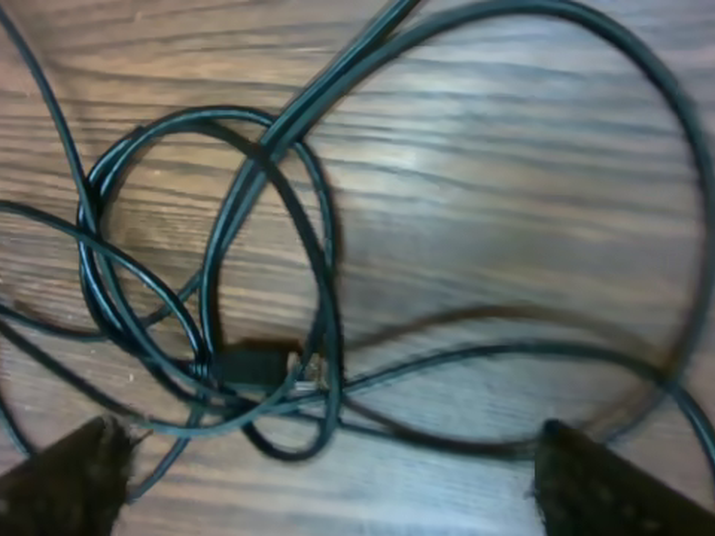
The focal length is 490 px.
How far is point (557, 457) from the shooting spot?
94 mm

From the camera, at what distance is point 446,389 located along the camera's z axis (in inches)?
6.88

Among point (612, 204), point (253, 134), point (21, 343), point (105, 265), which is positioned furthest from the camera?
point (21, 343)

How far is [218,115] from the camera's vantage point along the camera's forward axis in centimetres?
17.1

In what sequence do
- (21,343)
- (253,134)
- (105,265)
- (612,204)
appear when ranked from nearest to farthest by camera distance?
1. (612,204)
2. (253,134)
3. (105,265)
4. (21,343)

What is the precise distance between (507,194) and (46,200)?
186 millimetres

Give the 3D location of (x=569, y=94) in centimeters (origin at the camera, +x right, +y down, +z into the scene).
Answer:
(6.3, -5.1, 14.4)

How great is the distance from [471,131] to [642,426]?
0.365 ft

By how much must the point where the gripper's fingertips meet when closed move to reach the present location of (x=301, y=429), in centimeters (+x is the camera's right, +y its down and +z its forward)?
(-1.9, 3.1, 9.9)

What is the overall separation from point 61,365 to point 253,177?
13.6cm

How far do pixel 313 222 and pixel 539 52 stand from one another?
89 mm

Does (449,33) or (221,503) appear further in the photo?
(221,503)

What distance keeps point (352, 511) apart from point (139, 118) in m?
0.177

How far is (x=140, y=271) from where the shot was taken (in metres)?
0.190

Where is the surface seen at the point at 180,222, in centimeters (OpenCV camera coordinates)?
(-6.9, -1.8, 18.7)

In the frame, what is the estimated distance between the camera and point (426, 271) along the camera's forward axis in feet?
0.548

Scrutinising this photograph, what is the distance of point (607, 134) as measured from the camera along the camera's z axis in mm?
144

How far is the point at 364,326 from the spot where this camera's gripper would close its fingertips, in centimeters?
8.4

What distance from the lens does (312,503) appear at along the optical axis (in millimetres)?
201

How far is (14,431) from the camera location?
23.7 cm

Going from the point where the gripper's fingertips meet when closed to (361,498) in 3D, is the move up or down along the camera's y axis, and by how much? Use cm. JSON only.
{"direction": "down", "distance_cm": 5.8}

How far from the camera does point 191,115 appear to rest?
0.174 meters

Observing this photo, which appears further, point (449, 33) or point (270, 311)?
point (270, 311)

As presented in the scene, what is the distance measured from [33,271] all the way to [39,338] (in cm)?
3.3

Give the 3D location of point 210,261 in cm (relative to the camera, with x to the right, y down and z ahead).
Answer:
(-5.6, -0.3, 18.4)

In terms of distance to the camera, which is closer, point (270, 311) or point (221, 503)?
point (270, 311)

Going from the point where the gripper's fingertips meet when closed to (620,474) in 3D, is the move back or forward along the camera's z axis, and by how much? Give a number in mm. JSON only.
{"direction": "back", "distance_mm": 20}
